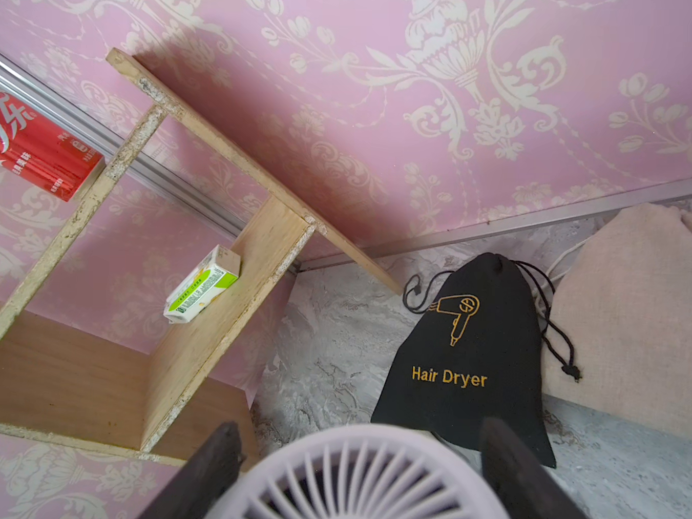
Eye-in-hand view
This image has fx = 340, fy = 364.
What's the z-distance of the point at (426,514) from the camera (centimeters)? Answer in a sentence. The distance from the camera to the point at (426,514) is 7.1 centimeters.
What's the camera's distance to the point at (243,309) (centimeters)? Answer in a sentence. From the viewpoint of this photo, the point at (243,309) is 48.3 centimeters away.
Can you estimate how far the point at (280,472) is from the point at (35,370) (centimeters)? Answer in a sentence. The distance from the point at (35,370) to the point at (280,472) is 57.1 centimeters.
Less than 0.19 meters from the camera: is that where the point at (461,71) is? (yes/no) No.
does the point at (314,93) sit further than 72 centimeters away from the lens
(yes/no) No.
